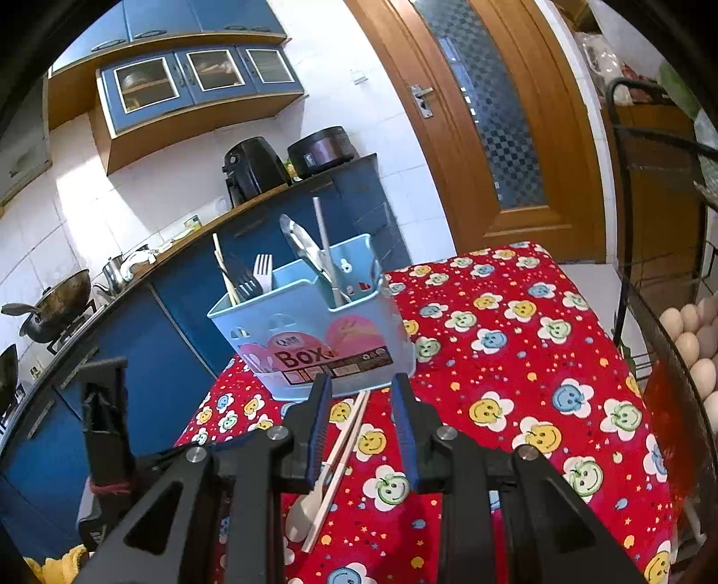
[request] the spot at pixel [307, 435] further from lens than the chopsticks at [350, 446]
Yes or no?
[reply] No
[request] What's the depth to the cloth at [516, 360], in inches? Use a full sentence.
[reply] In this image, the depth of the cloth at [516, 360] is roughly 9.2 inches.
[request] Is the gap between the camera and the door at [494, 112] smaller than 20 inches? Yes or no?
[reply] No
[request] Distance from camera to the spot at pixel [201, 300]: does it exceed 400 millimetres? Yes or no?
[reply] Yes
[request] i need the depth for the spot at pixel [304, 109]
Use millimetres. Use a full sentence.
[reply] The camera sees the spot at pixel [304, 109] at a depth of 1292 millimetres.
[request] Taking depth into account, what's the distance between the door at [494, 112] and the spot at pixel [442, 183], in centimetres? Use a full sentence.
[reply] The segment joining the door at [494, 112] and the spot at pixel [442, 183] has a length of 46.7 centimetres.
